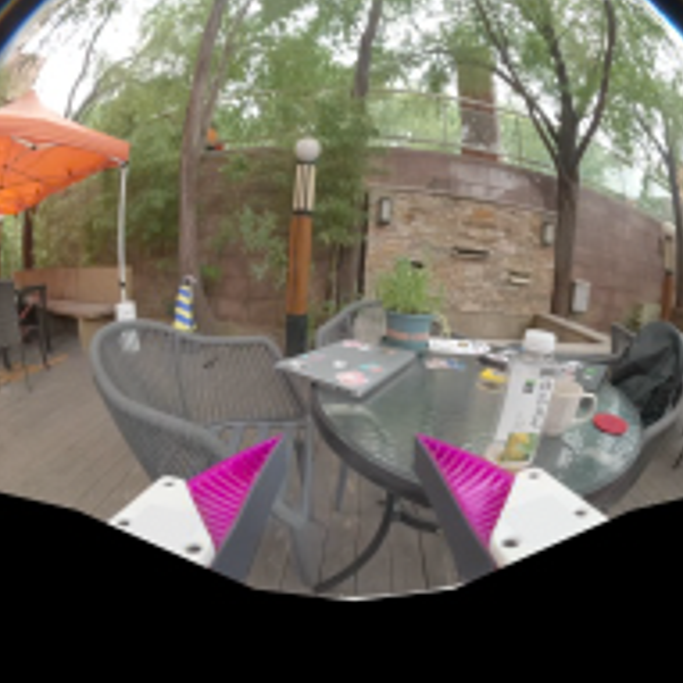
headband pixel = Not found
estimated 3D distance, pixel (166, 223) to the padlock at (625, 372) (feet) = No padlock in view
